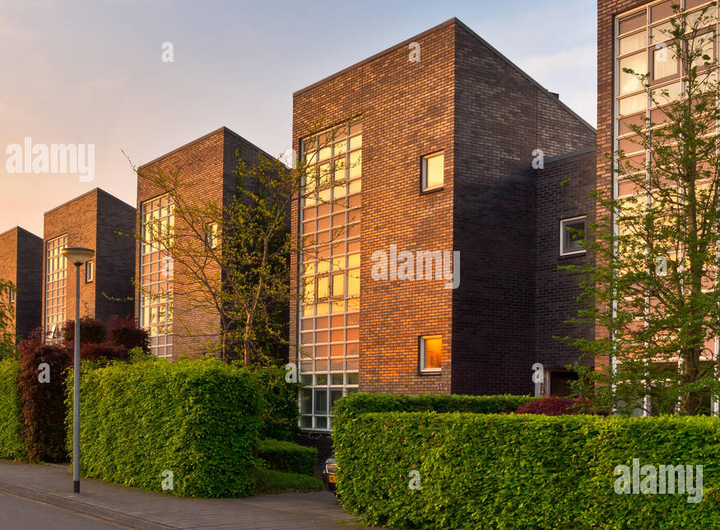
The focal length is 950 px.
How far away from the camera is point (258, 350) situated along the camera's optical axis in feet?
69.0

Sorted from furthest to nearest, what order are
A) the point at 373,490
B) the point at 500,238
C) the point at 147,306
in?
1. the point at 147,306
2. the point at 500,238
3. the point at 373,490

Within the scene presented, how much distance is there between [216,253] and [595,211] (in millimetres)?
8730

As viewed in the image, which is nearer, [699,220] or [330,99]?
[699,220]

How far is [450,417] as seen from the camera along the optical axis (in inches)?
443

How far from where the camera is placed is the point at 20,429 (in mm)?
24566

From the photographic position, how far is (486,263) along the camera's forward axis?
69.5 ft

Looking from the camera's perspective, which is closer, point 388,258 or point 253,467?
point 253,467

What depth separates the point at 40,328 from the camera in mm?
25297

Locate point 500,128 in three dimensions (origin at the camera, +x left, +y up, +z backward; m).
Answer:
(-3.26, 3.15, -21.91)

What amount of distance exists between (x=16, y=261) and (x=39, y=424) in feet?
103

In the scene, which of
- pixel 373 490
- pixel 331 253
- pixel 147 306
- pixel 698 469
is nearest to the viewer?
pixel 698 469

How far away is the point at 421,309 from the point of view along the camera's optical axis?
21.4m

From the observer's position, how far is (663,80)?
1567cm

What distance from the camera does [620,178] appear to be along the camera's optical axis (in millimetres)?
16264

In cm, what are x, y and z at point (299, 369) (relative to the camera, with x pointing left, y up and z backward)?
(167, -287, -2614)

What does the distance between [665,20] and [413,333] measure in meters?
8.99

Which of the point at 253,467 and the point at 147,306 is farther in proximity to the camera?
the point at 147,306

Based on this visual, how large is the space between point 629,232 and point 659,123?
4.91 meters

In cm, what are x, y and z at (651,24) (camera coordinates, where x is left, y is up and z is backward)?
(-499, 413, -1617)

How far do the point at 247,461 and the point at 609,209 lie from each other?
824cm

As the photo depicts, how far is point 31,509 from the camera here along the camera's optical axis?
15409 mm

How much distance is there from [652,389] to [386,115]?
13927mm
